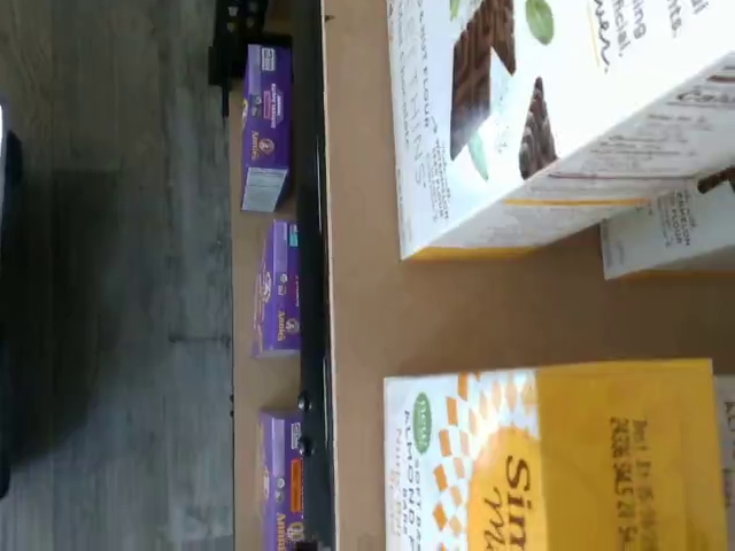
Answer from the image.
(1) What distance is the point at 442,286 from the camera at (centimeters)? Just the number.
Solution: 28.9
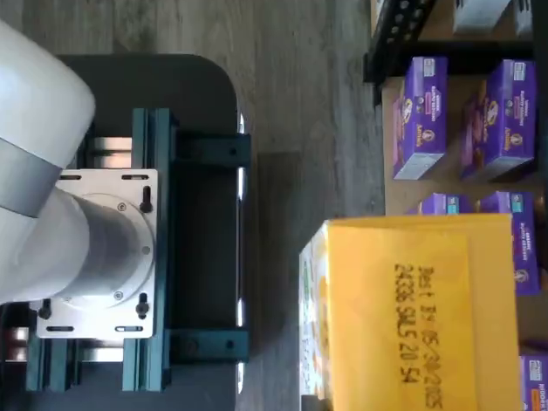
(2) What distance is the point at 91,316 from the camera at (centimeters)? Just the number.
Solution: 58.4
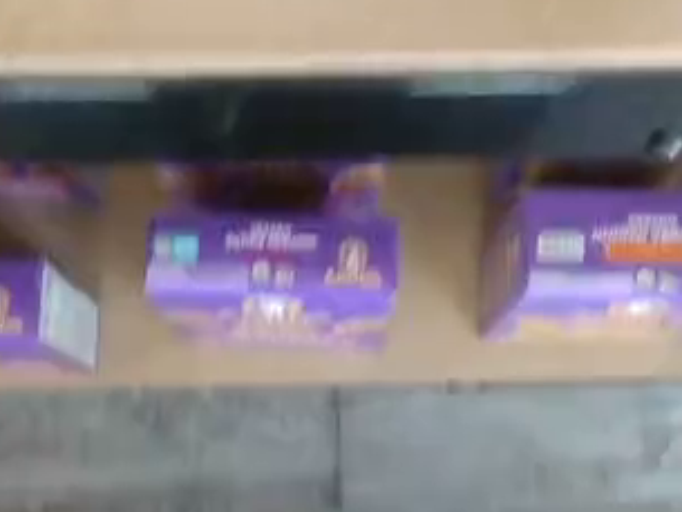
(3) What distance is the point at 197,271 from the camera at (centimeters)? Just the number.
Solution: 73.8
